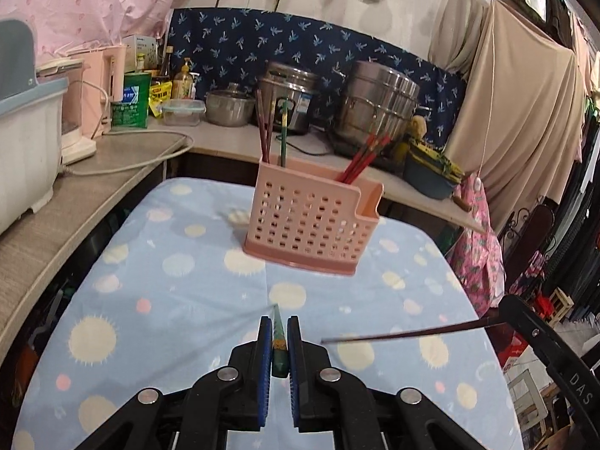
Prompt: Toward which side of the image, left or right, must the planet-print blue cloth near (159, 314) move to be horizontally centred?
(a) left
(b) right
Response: (b) right

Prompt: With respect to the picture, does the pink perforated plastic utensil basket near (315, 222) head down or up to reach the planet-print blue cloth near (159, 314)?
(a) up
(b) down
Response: (b) down

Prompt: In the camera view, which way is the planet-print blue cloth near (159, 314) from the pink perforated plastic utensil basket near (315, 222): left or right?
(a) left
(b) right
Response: (a) left

